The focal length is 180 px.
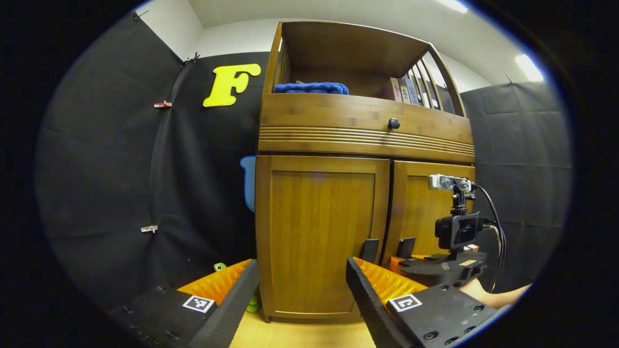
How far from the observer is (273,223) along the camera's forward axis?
35.9 cm

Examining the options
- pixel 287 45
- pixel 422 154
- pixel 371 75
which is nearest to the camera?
pixel 422 154

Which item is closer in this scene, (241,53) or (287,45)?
(287,45)

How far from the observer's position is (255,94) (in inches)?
31.38

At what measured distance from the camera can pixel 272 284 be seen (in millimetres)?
358

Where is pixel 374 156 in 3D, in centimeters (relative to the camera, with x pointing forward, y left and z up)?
(36.4, -13.7, 4.2)

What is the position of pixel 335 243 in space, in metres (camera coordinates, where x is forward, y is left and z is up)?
(0.360, -0.058, -0.170)

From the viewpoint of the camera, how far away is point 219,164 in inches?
30.34

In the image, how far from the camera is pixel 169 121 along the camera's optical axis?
70.7cm

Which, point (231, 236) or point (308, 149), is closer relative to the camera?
point (308, 149)

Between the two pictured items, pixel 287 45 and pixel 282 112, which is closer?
pixel 282 112

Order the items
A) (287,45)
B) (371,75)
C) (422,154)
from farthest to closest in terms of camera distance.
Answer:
1. (371,75)
2. (287,45)
3. (422,154)

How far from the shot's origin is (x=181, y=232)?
0.720 metres

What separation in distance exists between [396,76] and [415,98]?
28.8cm

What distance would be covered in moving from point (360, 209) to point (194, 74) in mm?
1157

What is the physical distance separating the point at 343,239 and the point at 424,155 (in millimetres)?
285

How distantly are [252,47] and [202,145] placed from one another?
2.652 feet

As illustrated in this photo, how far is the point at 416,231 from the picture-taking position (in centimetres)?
35.2

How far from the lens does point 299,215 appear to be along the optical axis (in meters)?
0.361

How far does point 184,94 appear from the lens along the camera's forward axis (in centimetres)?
73.3

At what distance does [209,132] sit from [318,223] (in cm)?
73.2

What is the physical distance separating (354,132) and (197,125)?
785 millimetres

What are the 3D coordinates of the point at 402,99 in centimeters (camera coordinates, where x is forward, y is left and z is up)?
(58.9, -37.1, 33.6)
